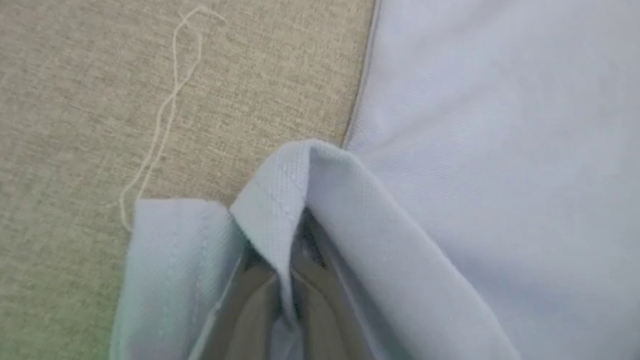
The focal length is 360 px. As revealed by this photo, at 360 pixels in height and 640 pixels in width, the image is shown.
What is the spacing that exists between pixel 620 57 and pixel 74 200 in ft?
0.85

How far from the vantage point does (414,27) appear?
150mm

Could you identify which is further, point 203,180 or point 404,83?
point 404,83

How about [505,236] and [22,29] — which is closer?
[22,29]

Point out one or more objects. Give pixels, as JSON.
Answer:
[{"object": "thin pale thread", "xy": [169, 103]}]

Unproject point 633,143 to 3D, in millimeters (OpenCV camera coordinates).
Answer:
(143, -17, 176)

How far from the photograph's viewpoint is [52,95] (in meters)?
0.09

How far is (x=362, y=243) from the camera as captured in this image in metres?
0.10

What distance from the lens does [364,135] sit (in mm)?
122

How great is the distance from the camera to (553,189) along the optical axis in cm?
14.8

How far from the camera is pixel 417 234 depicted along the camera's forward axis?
0.10 m

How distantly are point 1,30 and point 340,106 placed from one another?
10.9 cm

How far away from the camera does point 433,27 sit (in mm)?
155

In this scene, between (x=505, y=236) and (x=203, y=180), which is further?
(x=505, y=236)

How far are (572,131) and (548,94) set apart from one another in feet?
0.06

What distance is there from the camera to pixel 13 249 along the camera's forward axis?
0.08 m

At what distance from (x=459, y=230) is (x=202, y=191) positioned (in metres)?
0.08

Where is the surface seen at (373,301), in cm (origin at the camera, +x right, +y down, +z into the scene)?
(1.5, 3.4, 10.0)
